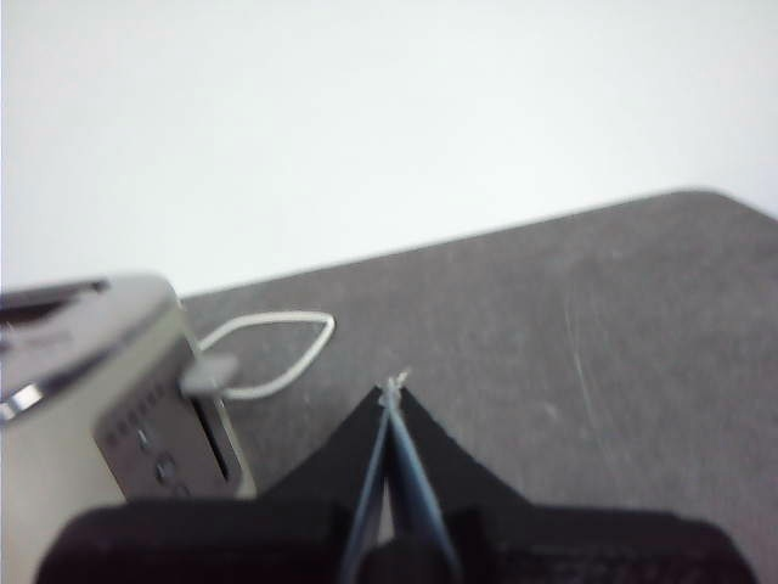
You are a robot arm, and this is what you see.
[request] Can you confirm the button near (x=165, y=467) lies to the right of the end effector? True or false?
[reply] False
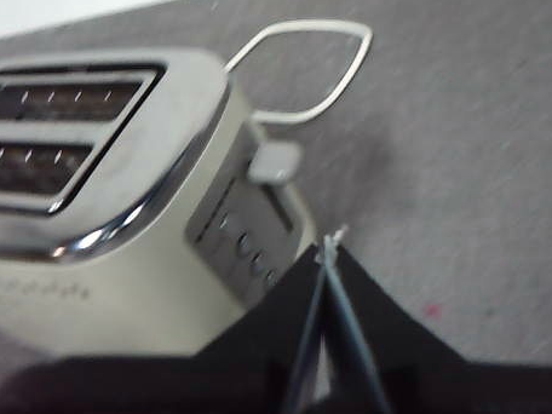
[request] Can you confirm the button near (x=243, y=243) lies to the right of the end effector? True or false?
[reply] False
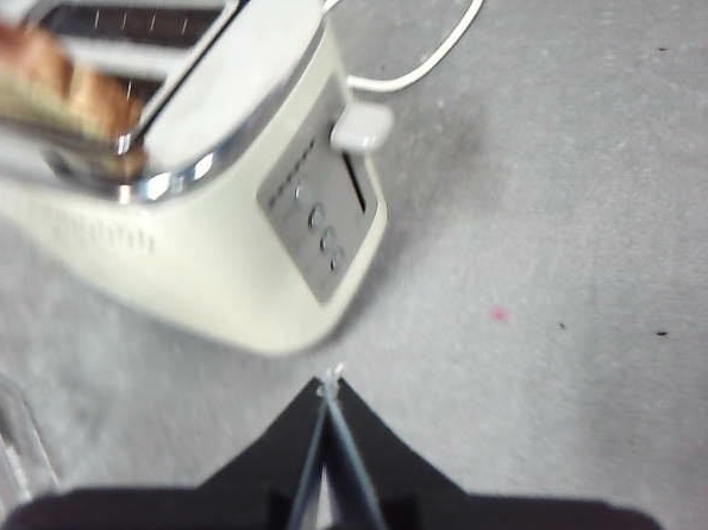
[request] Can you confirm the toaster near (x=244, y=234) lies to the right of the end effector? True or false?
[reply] False
